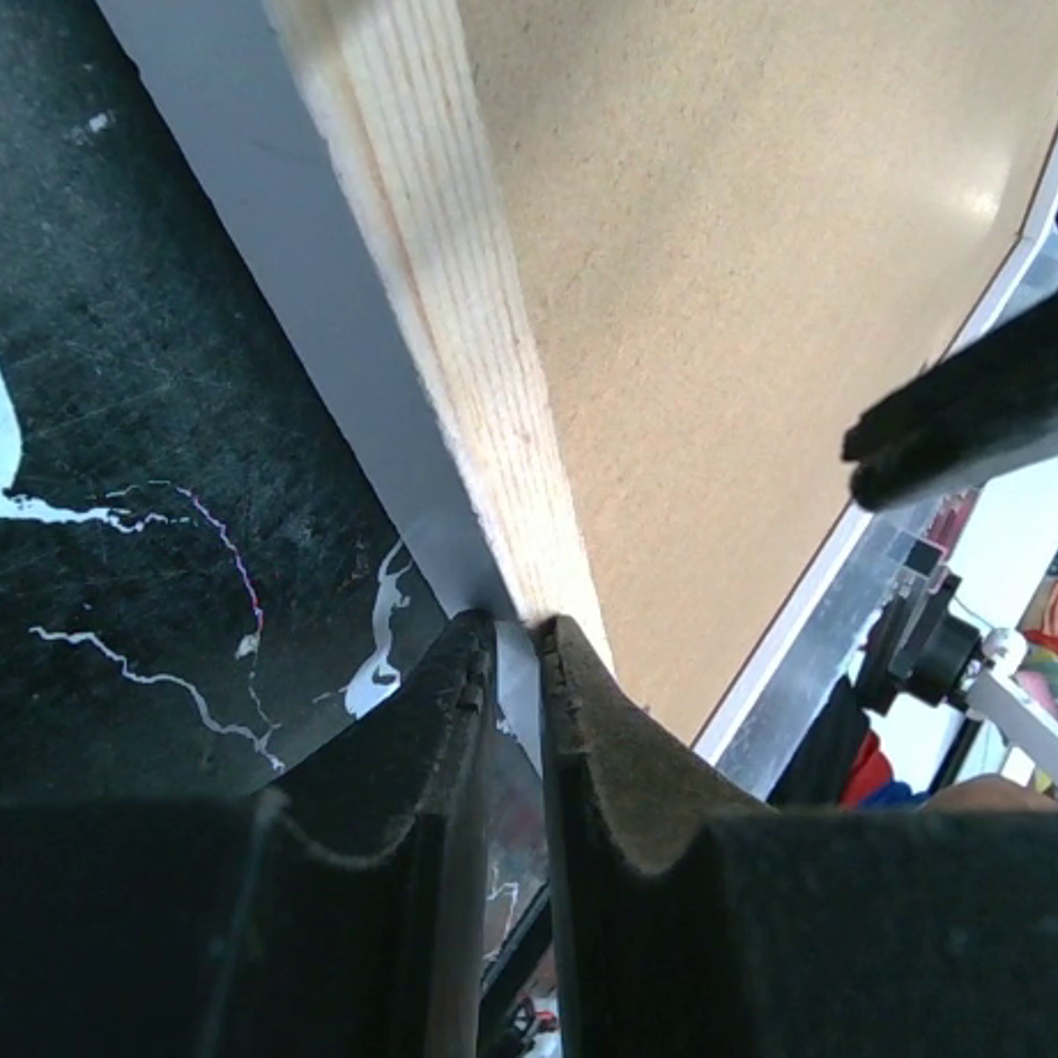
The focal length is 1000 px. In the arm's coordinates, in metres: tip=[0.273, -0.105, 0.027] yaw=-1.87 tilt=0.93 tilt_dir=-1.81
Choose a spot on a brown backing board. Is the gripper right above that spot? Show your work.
Brown backing board: at (771, 120)
Going straight down, the gripper lands at: (451, 596)
Offset right in the picture ≈ 0.079 m
Offset up in the picture ≈ 0.047 m
Picture right, in the arm's axes = (cos(yaw), sin(yaw)) = (cos(-1.87), sin(-1.87)) = (-0.295, -0.956)
Picture up, in the arm's axes = (-sin(yaw), cos(yaw)) = (0.956, -0.295)
Move = offset right * picture right + offset up * picture up = 0.079 * (-0.295, -0.956) + 0.047 * (0.956, -0.295) = (0.022, -0.089) m
Target = tip + move = (0.273, -0.105) + (0.022, -0.089) = (0.295, -0.194) m
Length of the move = sqrt(0.022^2 + (-0.089)^2) = 0.092 m
Lined up (within 0.02 m)? 0.092 >= 0.02, so no
